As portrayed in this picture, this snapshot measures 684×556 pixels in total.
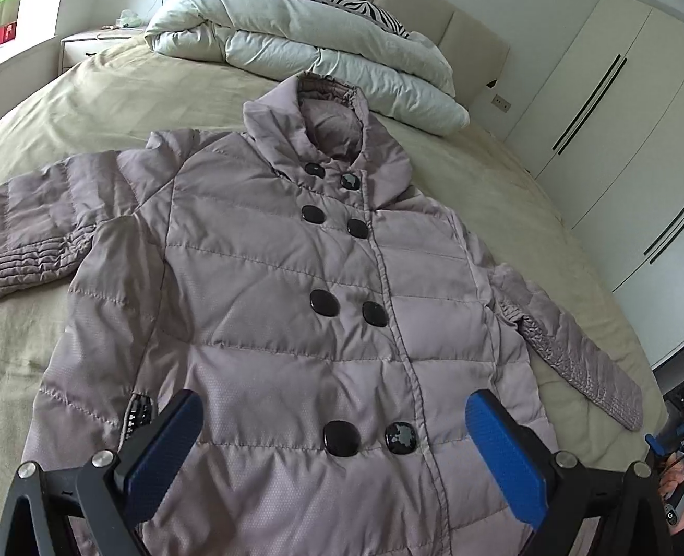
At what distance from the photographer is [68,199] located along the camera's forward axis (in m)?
0.21

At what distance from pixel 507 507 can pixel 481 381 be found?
12.6cm

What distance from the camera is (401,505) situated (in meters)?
0.17

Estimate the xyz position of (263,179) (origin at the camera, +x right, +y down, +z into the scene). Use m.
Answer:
(-0.085, -0.109, 0.331)

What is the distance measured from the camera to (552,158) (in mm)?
1747

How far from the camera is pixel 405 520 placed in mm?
160

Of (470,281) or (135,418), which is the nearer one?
(135,418)

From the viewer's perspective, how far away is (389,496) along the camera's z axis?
16.7 centimetres

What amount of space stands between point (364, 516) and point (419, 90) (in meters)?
0.94

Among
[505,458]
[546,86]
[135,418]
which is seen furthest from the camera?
[546,86]

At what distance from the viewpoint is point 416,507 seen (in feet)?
0.55

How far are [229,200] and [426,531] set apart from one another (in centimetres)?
32.4

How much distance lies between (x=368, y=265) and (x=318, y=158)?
0.552ft

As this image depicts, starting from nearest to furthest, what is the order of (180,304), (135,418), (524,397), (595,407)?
(135,418) → (180,304) → (524,397) → (595,407)

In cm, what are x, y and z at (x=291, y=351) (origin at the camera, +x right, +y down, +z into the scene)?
(-3.6, 5.2, 22.1)

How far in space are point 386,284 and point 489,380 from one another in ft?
0.48

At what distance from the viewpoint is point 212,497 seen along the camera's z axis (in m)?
0.13

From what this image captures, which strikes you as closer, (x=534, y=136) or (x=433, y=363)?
(x=433, y=363)

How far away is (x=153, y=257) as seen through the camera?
0.695 feet

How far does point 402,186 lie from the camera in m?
0.43

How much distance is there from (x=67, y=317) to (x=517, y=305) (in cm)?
47.1

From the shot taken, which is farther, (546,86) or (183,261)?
(546,86)

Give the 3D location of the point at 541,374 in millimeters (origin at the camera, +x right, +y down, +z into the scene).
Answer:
(269, 125, 355)
